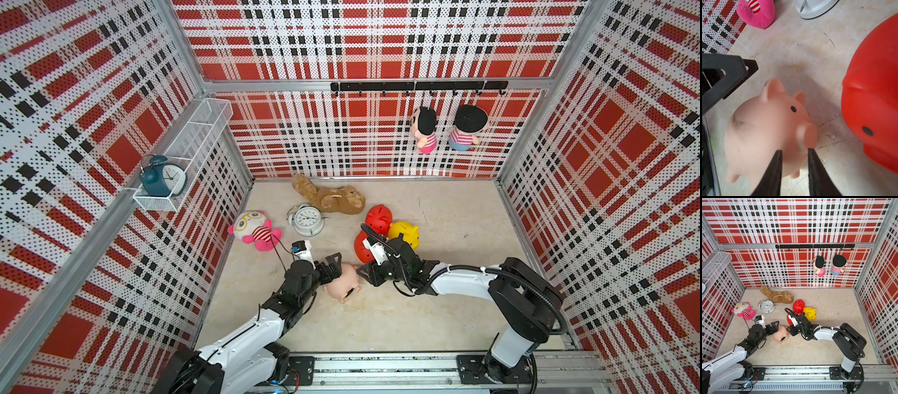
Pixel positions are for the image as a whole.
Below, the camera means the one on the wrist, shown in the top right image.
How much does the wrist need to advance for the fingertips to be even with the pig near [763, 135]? 0.4 in
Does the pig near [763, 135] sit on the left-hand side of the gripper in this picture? yes
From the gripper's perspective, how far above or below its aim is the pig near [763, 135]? up 0.6 in
